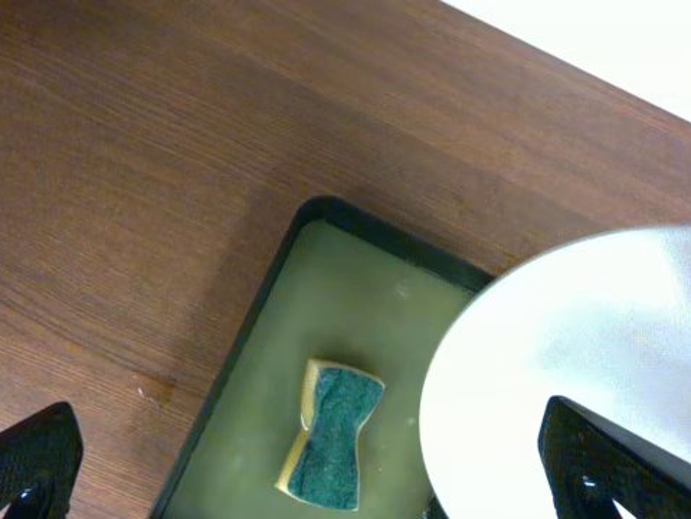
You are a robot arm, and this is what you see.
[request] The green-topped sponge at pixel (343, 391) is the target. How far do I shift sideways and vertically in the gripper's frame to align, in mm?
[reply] 22 to the right and 153 down
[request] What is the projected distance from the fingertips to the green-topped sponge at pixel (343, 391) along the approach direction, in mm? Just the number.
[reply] 182
